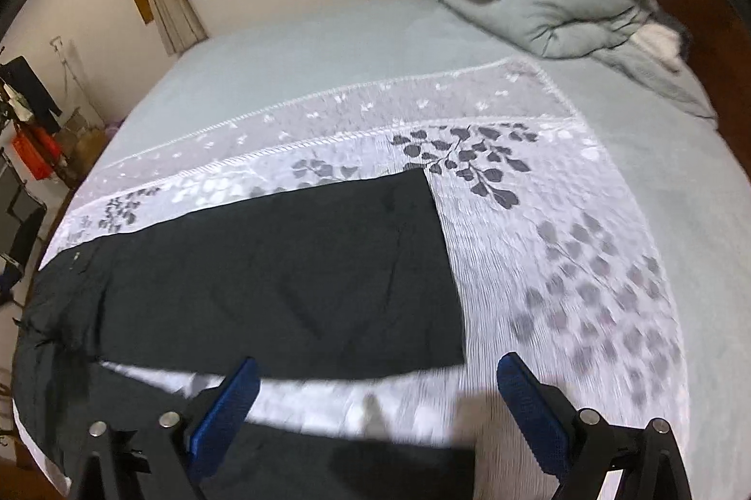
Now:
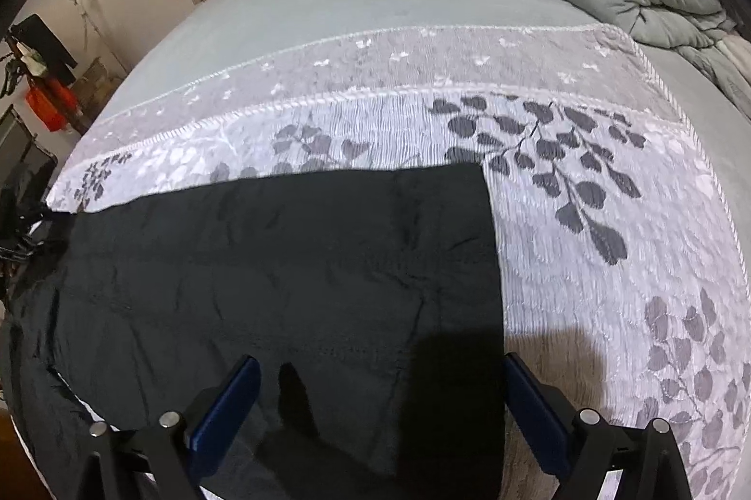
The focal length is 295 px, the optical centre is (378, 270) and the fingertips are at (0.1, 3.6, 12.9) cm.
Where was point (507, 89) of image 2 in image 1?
[440, 122]
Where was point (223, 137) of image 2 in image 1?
[251, 170]
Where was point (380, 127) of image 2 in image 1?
[362, 156]
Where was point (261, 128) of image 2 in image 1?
[280, 162]
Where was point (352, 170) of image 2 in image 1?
[348, 181]
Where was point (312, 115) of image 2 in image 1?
[315, 152]
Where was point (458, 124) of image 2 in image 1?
[409, 149]
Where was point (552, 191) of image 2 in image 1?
[468, 178]
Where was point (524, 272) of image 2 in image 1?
[455, 220]
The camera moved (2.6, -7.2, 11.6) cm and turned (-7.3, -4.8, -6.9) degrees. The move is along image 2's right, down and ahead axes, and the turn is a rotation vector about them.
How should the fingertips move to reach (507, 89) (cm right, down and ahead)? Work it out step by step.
In image 1: (440, 122)
Lens distortion: too large to triangulate
Depth by eye ≈ 19.5 cm
Right of the camera ≈ 10.8 cm
Down from the camera ≈ -15.2 cm
From the fingertips = (right, down, depth) − fingertips = (10.8, -15.2, 19.5) − (0.1, 3.6, 12.9) = (10.7, -18.8, 6.6) cm
Would closing now pinch that exact spot? no
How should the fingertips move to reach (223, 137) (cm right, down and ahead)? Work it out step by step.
In image 1: (251, 170)
Lens distortion: too large to triangulate
Depth by eye ≈ 23.7 cm
Right of the camera ≈ -15.1 cm
Down from the camera ≈ -12.9 cm
From the fingertips = (right, down, depth) − fingertips = (-15.1, -12.9, 23.7) − (0.1, 3.6, 12.9) = (-15.2, -16.5, 10.8) cm
Would closing now pinch that exact spot? no
